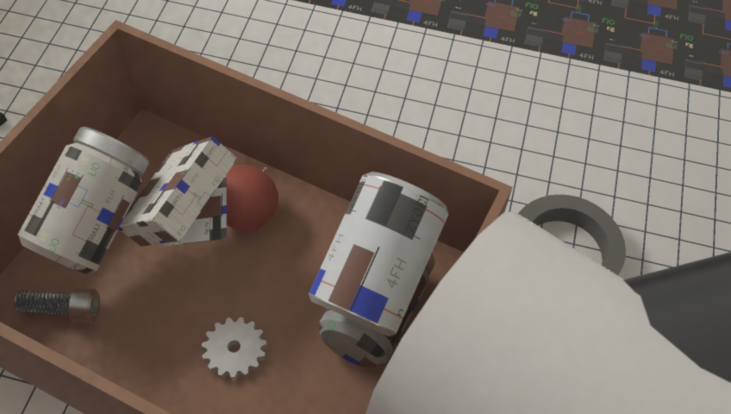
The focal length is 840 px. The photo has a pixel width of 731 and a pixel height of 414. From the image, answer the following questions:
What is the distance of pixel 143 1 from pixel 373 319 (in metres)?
0.542

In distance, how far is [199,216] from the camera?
72.1cm

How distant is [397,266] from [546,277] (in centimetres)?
33.3

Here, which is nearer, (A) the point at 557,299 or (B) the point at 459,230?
(A) the point at 557,299

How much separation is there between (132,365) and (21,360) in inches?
4.00

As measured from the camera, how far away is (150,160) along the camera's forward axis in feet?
2.762

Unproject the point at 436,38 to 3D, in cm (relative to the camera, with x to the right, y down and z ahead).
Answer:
(8.1, -19.1, 94.9)

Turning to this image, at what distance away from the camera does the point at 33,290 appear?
0.761 metres

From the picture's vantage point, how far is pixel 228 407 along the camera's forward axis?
70.7 centimetres

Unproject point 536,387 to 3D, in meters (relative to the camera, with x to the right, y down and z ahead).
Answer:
(0.056, 0.059, 0.273)

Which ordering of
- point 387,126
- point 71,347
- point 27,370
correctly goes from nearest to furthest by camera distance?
point 27,370
point 71,347
point 387,126

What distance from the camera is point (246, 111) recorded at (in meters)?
0.785

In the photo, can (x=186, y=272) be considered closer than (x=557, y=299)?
No

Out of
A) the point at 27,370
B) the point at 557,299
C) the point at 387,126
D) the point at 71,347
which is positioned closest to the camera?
the point at 557,299

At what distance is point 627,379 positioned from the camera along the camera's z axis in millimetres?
271

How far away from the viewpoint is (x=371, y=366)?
0.712 metres

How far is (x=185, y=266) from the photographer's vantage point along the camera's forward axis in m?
0.779

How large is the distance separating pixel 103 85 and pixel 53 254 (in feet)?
0.679

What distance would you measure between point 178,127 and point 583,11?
4.639 ft

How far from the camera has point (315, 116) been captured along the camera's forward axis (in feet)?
2.417

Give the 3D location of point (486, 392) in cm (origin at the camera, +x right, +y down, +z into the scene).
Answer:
(4.0, 6.1, 27.6)

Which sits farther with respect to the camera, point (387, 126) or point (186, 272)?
point (387, 126)

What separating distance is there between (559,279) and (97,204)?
1.542 ft
